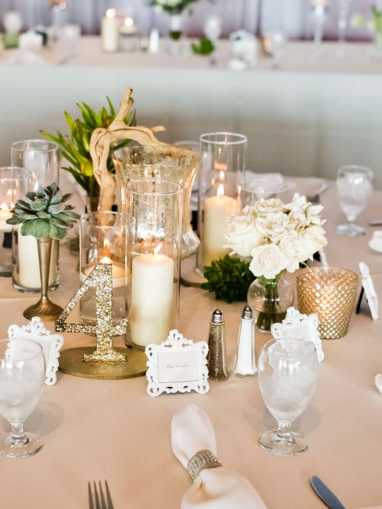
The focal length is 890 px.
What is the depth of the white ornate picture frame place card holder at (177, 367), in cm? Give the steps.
Edge pixels: (175, 329), (175, 393)
Real span: about 9.3 cm
Span in pixels = 393 - 329 = 64 px
Depth = focal length * real span / span in pixels = 890 * 9.3 / 64 = 129.3 cm
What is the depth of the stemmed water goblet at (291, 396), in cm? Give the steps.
Edge pixels: (291, 338), (283, 455)
Real span: about 15.1 cm
Span in pixels = sqrt((291 - 283)^2 + (455 - 338)^2) = 117 px
Depth = focal length * real span / span in pixels = 890 * 15.1 / 117 = 114.9 cm
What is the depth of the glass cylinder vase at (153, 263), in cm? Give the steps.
Edge pixels: (154, 179), (153, 344)
Real span: about 25.9 cm
Span in pixels = sqrt((154 - 153)^2 + (344 - 179)^2) = 165 px
Depth = focal length * real span / span in pixels = 890 * 25.9 / 165 = 139.7 cm
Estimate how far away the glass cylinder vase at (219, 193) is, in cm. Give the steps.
Edge pixels: (223, 131), (221, 258)
Real span: about 25.4 cm
Span in pixels = sqrt((223 - 221)^2 + (258 - 131)^2) = 127 px
Depth = focal length * real span / span in pixels = 890 * 25.4 / 127 = 178.0 cm
